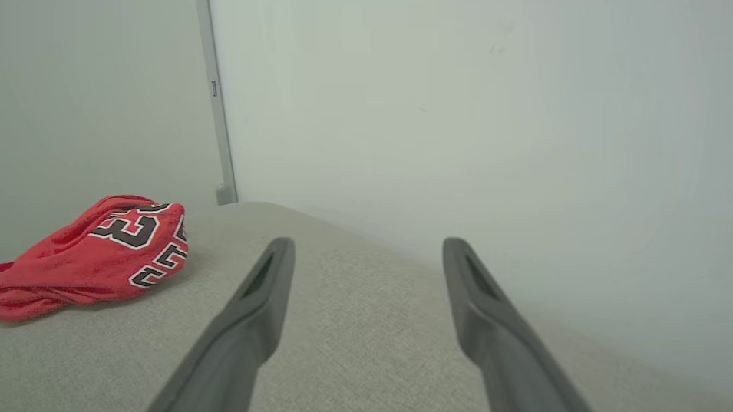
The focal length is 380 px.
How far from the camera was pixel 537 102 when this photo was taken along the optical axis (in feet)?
1.658

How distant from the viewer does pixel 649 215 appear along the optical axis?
17.72 inches

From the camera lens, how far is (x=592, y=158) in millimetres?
478

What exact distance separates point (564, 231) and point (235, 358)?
54.4cm

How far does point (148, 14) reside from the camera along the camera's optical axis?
82.9 centimetres

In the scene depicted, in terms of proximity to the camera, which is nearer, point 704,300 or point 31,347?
point 31,347

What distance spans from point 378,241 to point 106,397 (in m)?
0.545

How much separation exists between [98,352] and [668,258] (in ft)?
2.060

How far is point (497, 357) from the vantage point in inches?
2.83

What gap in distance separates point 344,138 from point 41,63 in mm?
612

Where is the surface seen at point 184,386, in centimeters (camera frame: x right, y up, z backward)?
(-3.1, -3.1, -6.2)

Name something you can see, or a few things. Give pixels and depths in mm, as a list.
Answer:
- garment (83,258): 365 mm

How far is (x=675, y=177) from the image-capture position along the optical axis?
425 mm

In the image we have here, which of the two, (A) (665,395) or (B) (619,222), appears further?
(B) (619,222)

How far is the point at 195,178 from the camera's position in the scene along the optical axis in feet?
3.341

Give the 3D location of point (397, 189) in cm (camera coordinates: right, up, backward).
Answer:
(5.8, 3.1, -69.7)

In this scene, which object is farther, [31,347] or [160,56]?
[160,56]

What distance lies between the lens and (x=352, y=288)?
41.8 cm
